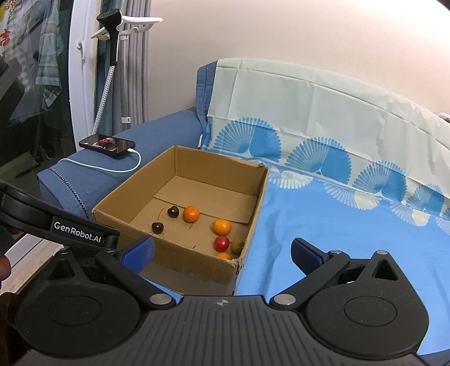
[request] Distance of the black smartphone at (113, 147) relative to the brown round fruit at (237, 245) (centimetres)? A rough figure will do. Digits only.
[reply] 37
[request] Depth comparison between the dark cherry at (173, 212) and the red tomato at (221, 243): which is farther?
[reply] dark cherry
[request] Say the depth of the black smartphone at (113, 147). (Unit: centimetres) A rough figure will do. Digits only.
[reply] 46
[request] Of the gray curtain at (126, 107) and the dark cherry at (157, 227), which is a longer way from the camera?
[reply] gray curtain
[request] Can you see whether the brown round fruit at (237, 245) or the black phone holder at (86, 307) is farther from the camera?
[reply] brown round fruit
